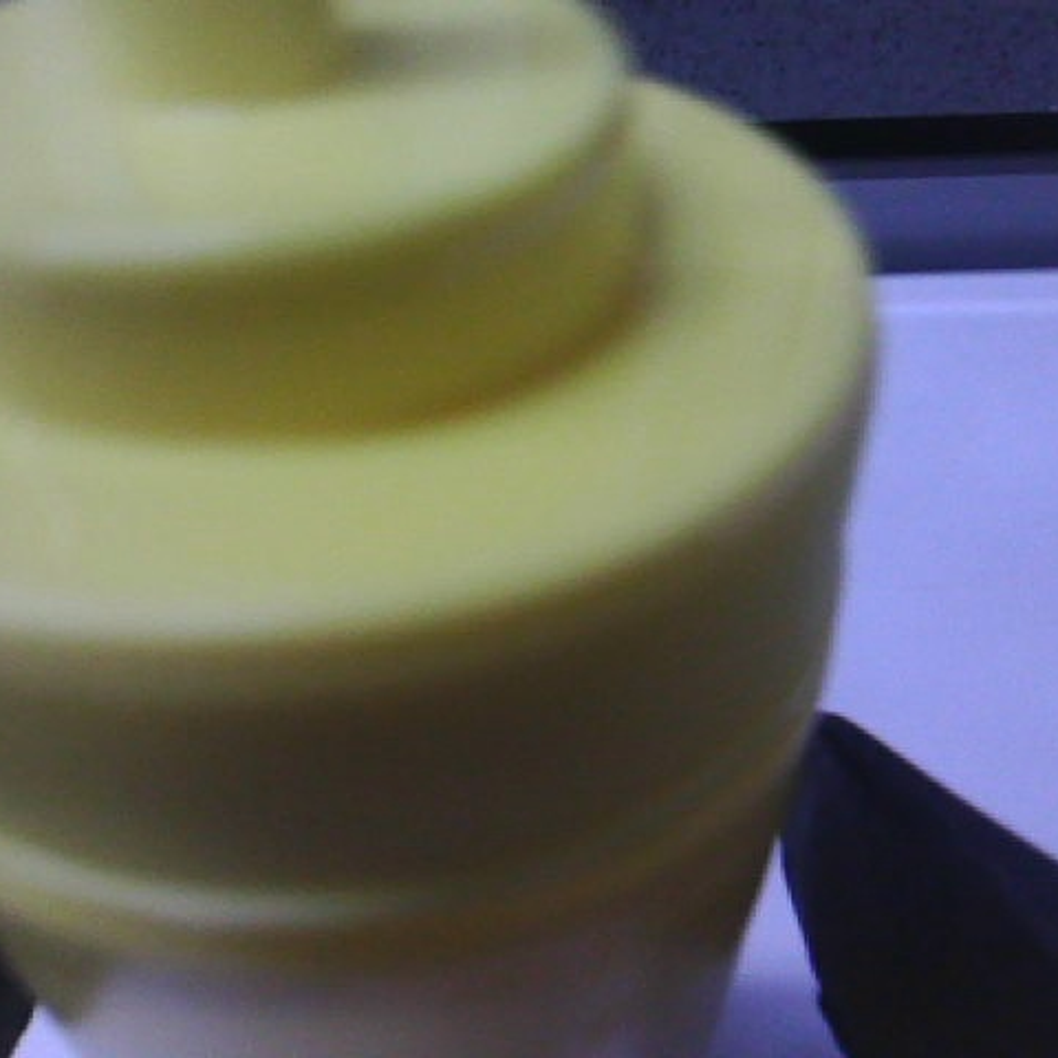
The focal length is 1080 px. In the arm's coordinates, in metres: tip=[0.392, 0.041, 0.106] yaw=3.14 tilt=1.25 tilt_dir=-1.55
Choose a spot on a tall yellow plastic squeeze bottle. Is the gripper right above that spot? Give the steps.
Tall yellow plastic squeeze bottle: at (294, 424)
Spot straight below the gripper: (455, 801)
Error right in the image ≈ -0.008 m
Error up in the image ≈ -0.004 m
Image right, in the arm's axes = (cos(yaw), sin(yaw)) = (cos(3.14), sin(3.14)) = (-1.000, 0.002)
Image up, in the arm's axes = (-sin(yaw), cos(yaw)) = (-0.002, -1.000)
Move = error right * image right + error up * image up = -0.008 * (-1.000, 0.002) + (-0.004) * (-0.002, -1.000) = (0.008, 0.004) m
Goal = tip + move = (0.392, 0.041) + (0.008, 0.004) = (0.400, 0.045) m
Distance to move = sqrt(0.008^2 + 0.004^2) = 0.009 m
Lined up (within 0.02 m)? 0.009 < 0.02, so yes
